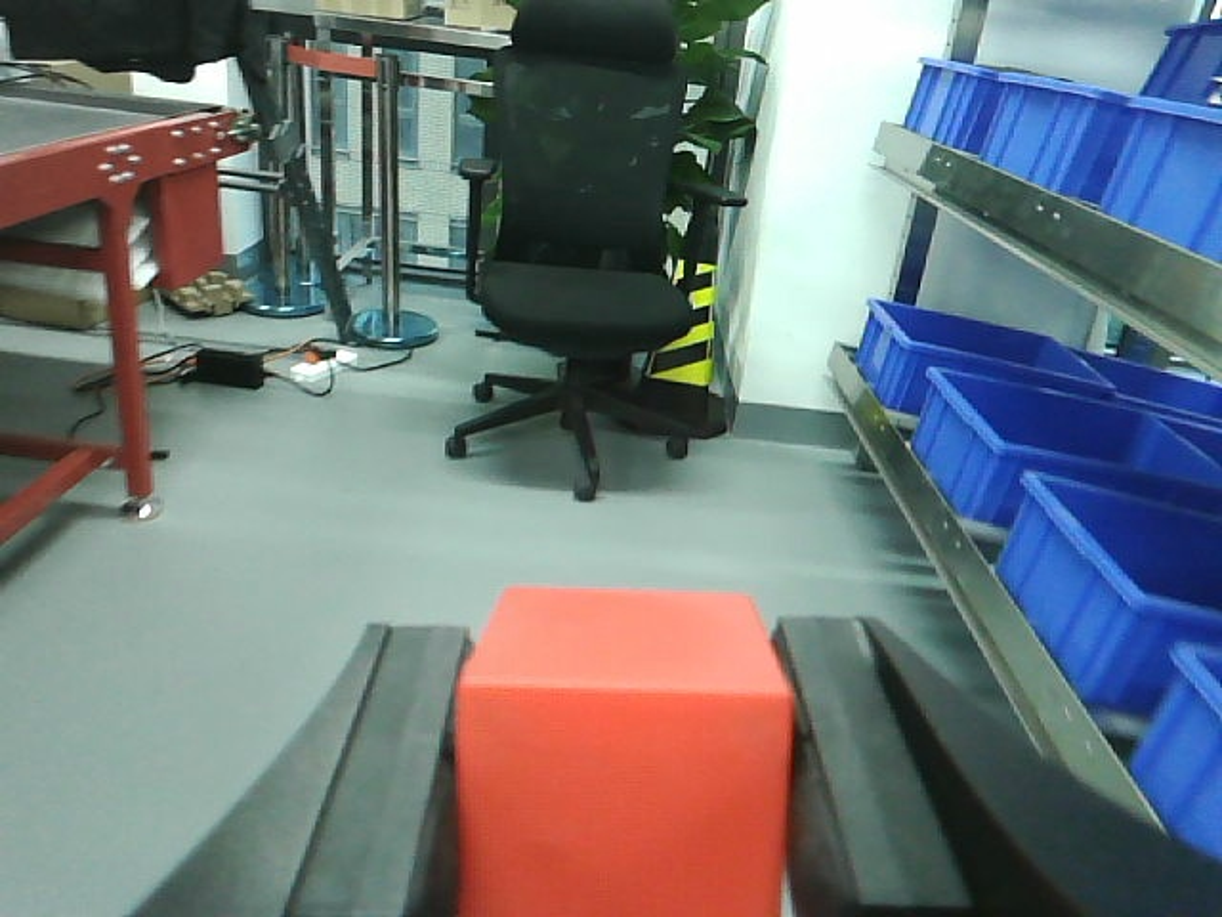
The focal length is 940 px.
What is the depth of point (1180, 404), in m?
2.199
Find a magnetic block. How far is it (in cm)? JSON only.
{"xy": [625, 726], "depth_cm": 9.0}
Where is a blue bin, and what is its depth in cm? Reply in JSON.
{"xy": [1114, 574], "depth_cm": 115.7}
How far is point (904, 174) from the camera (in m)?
2.033
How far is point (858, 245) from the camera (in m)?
2.427
